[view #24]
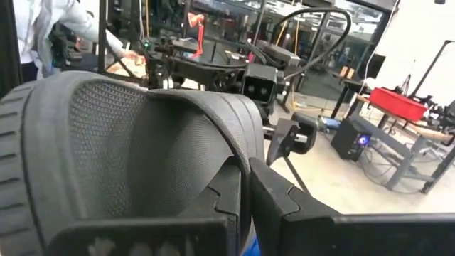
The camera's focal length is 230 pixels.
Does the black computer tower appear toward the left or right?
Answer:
right
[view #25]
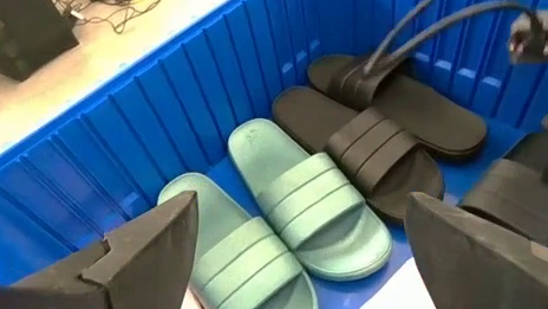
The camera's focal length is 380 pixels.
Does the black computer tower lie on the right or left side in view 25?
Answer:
left
